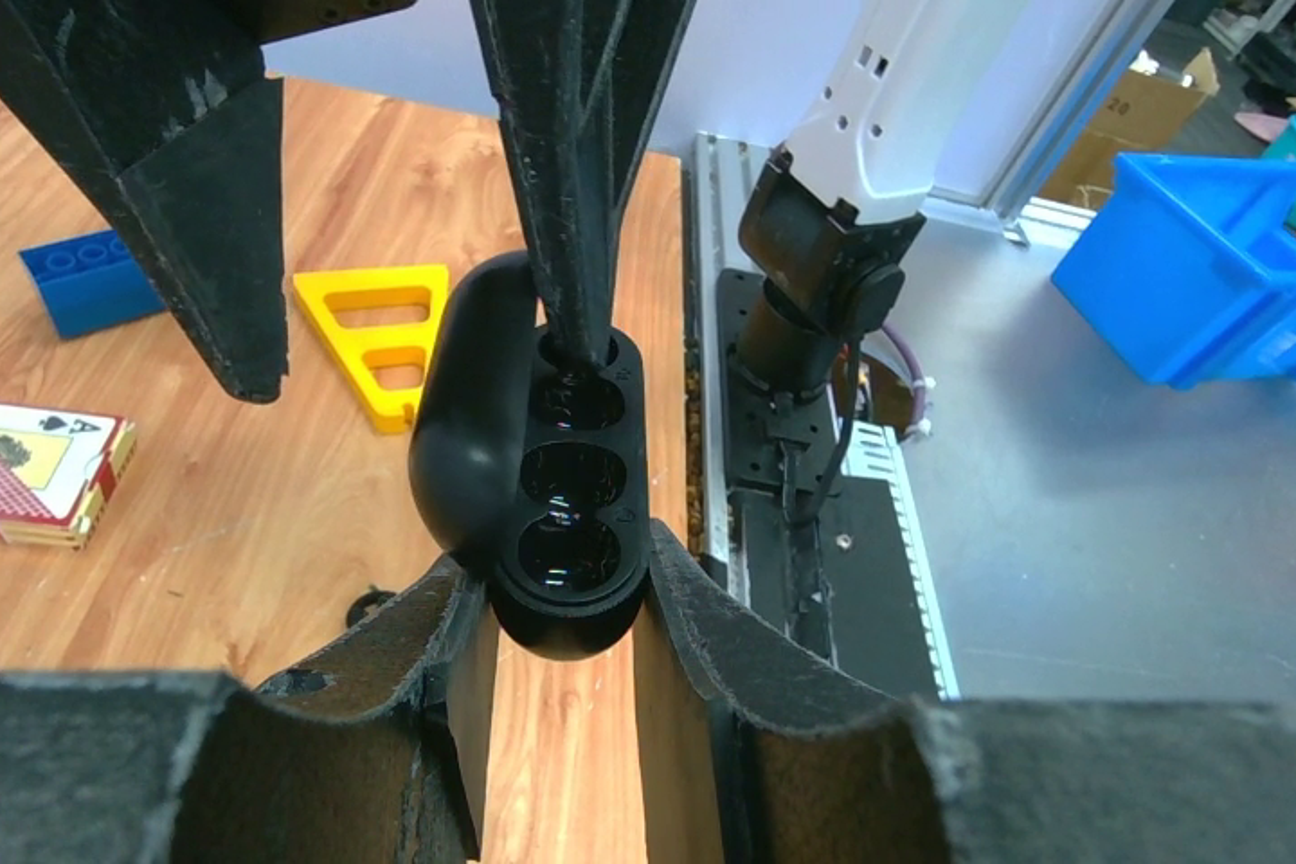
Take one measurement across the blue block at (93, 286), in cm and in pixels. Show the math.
Real size ≈ 4.9 cm
Edge pixels: (79, 239), (106, 326)
Size in the image = √((106 − 79)² + (326 − 239)²) = 91 px
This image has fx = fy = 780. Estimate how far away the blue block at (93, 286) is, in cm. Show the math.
Depth = focal length × real size / size in the image = 780 × 4.9 / 91 = 42.0 cm
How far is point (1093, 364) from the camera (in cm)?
60.2
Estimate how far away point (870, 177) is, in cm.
37.3
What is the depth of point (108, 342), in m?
0.436
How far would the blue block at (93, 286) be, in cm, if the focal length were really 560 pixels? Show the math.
Depth = focal length × real size / size in the image = 560 × 4.9 / 91 = 30.2 cm
